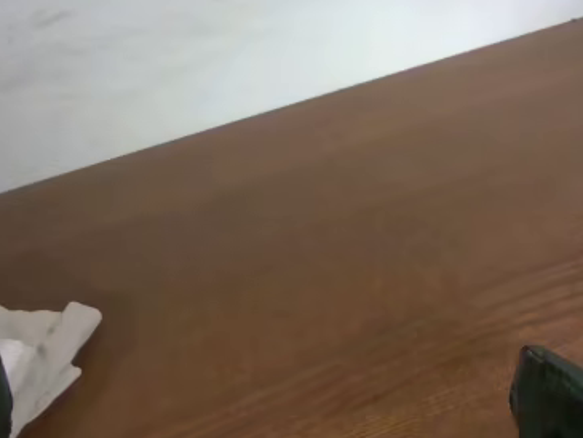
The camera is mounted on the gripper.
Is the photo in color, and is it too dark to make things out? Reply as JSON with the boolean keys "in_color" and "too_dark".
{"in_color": true, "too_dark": false}

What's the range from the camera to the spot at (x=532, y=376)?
Looks like 9.3 cm.

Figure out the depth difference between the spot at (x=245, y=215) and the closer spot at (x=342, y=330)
Around 12.7 cm deeper.

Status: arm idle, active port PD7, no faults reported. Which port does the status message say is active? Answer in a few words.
PD7

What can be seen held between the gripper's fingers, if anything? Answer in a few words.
nothing visible

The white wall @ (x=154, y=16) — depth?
It's roughly 53.7 cm from the lens.

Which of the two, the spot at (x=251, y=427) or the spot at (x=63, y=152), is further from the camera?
I'd go with the spot at (x=63, y=152).

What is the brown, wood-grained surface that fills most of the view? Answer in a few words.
a wooden tabletop

